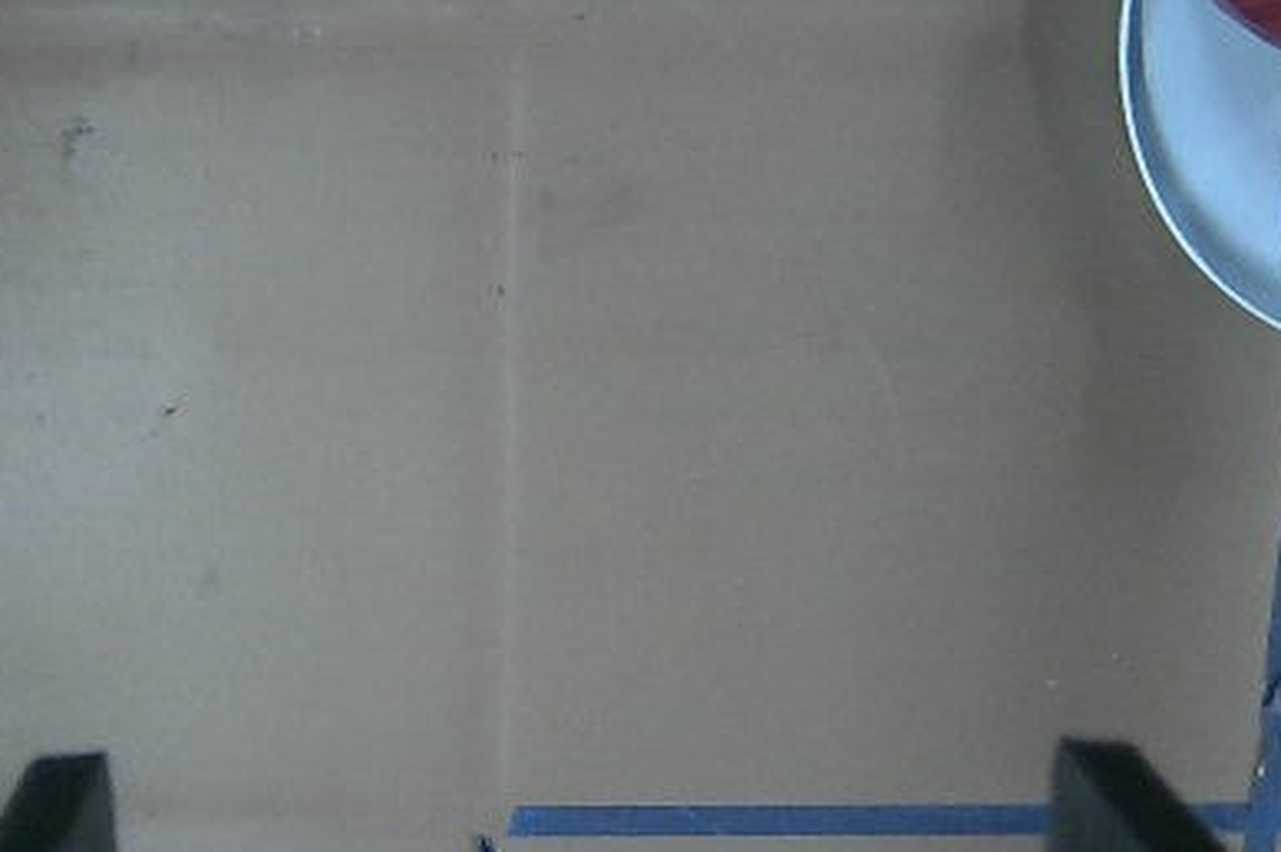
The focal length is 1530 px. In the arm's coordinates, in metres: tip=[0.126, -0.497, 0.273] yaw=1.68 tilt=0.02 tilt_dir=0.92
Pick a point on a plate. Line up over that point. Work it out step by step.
Plate: at (1219, 100)
Where the gripper would land: (494, 327)
Offset right in the picture ≈ 0.196 m
Offset up in the picture ≈ 0.058 m
Picture right, in the arm's axes = (cos(yaw), sin(yaw)) = (cos(1.68), sin(1.68)) = (-0.109, 0.994)
Picture up, in the arm's axes = (-sin(yaw), cos(yaw)) = (-0.994, -0.109)
Move = offset right * picture right + offset up * picture up = 0.196 * (-0.109, 0.994) + 0.058 * (-0.994, -0.109) = (-0.079, 0.189) m
Target = tip + move = (0.126, -0.497) + (-0.079, 0.189) = (0.047, -0.308) m
Distance to move = sqrt((-0.079)^2 + 0.189^2) = 0.205 m
Lined up before the move (within 0.02 m)? 0.205 >= 0.02, so no
